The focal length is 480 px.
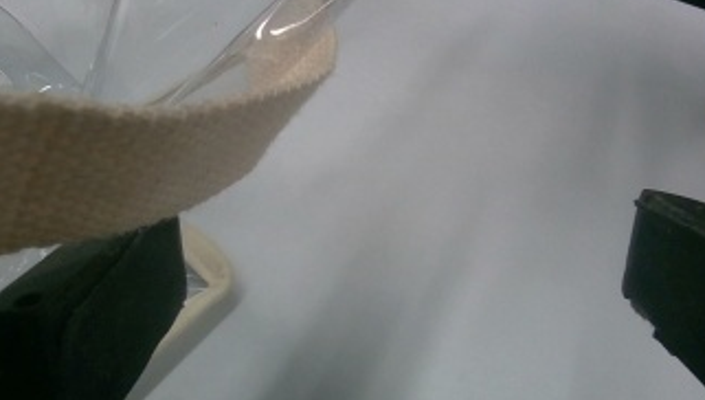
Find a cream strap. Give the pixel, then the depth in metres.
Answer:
(56,157), 0.049 metres

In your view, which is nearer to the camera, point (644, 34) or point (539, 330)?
point (539, 330)

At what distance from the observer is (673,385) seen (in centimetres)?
17.5

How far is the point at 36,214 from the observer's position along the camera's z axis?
0.055 meters

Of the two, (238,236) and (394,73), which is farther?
(394,73)

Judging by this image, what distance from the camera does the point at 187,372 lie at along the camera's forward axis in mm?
151

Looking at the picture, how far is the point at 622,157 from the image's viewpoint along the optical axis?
0.271 meters

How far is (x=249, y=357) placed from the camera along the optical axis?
15.7 centimetres

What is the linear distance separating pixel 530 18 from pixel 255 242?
31.4 centimetres

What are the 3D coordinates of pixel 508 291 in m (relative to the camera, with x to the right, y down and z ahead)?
(0.063, 0.037, 0.192)

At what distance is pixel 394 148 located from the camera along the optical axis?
24.3 centimetres

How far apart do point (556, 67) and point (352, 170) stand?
197 mm

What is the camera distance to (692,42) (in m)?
0.410

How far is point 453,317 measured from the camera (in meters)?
0.180

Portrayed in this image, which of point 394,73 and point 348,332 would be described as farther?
point 394,73

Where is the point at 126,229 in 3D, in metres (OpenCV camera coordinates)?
(-0.029, 0.004, 0.061)

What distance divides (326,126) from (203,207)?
8.0 cm

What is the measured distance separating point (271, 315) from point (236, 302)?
0.013m
